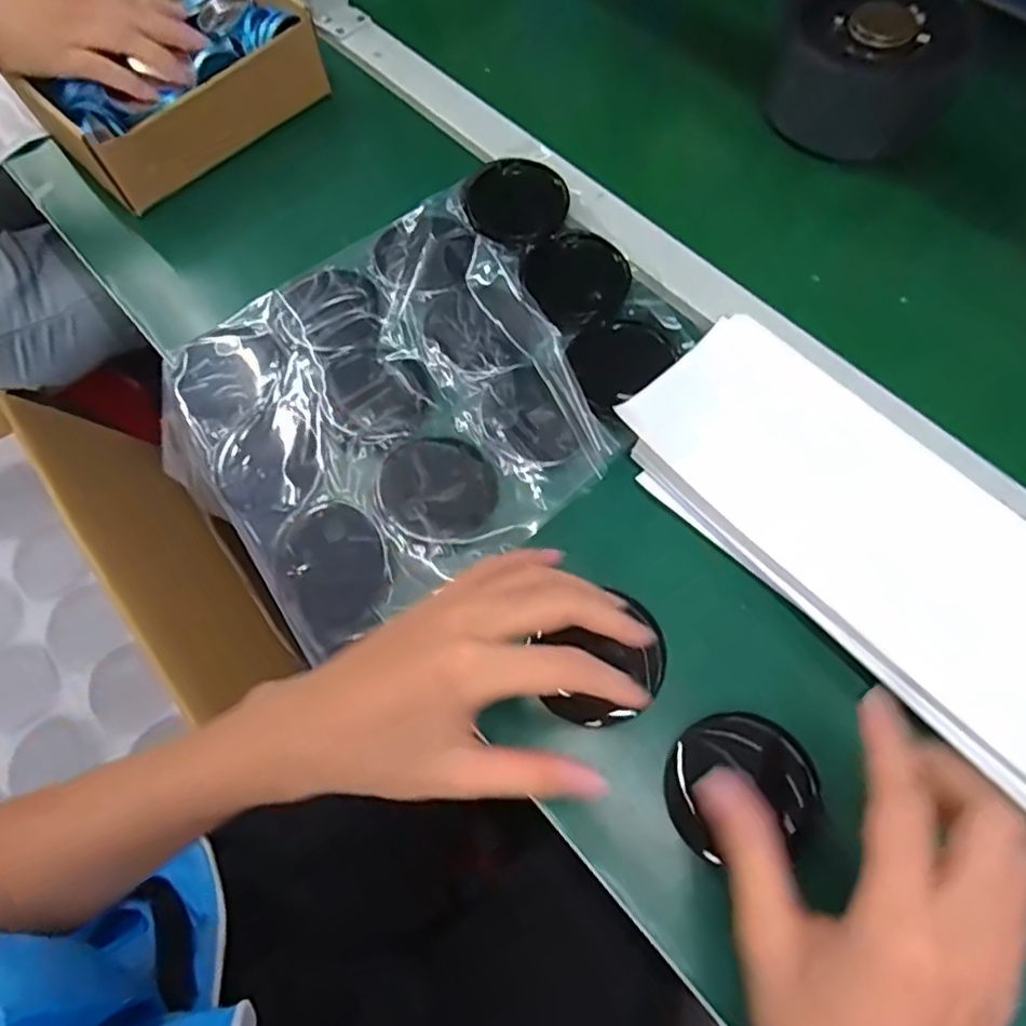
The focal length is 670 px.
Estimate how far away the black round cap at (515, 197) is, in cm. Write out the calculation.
Edges: (462, 203), (570, 203)
Real size ≈ 8.2 cm
Size in the image = 570 - 462 = 108 px
Distance = focal length · real size / size in the image = 670 · 8.2 / 108 = 50.9 cm
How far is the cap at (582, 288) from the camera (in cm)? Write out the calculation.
Edges: (550, 237), (607, 318)
Real size ≈ 7.2 cm
Size in the image = √((607 - 550)² + (318 - 237)²) = 99 px
Distance = focal length · real size / size in the image = 670 · 7.2 / 99 = 48.7 cm
